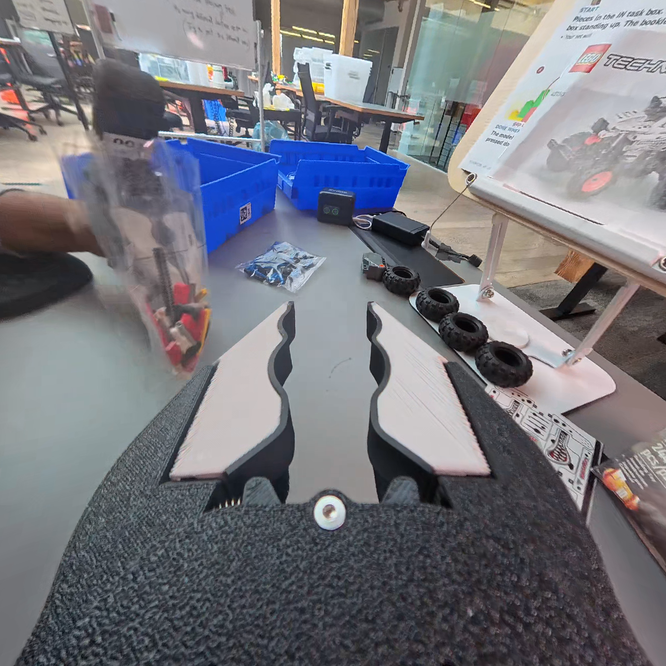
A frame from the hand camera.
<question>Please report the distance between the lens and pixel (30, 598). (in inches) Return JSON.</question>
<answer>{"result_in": 5.8}</answer>
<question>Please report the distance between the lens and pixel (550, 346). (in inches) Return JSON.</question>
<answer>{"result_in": 14.2}</answer>
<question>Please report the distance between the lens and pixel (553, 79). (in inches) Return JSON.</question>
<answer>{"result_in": 10.6}</answer>
